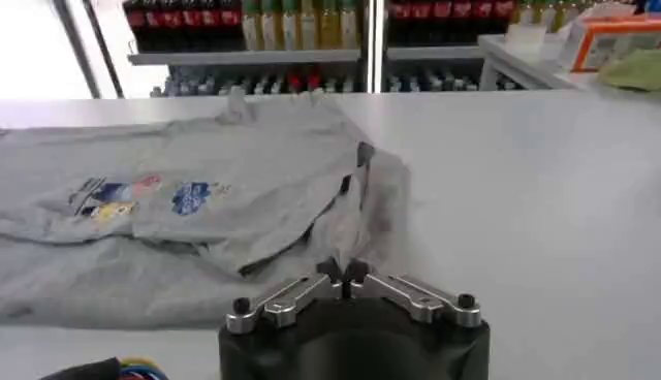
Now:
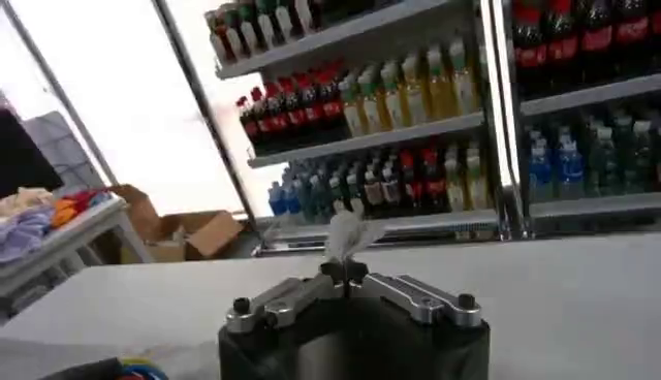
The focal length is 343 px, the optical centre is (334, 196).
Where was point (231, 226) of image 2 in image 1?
hidden
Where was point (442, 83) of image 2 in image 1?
[332, 17]
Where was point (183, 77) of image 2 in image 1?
out of view
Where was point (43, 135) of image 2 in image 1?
out of view
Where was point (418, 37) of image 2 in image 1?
out of view
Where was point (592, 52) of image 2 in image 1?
[438, 18]
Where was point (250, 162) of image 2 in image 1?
[131, 58]
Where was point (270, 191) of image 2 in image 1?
[151, 94]
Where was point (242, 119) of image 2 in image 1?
[126, 6]
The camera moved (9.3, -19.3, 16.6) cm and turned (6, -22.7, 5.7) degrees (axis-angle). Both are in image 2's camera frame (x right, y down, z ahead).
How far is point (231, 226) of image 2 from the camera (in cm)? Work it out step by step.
Match in image 1: hidden, so can't triangulate
Estimated depth: about 228.5 cm
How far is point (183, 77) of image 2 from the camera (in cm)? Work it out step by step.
Match in image 1: out of view, so can't triangulate
Estimated depth: about 209.6 cm
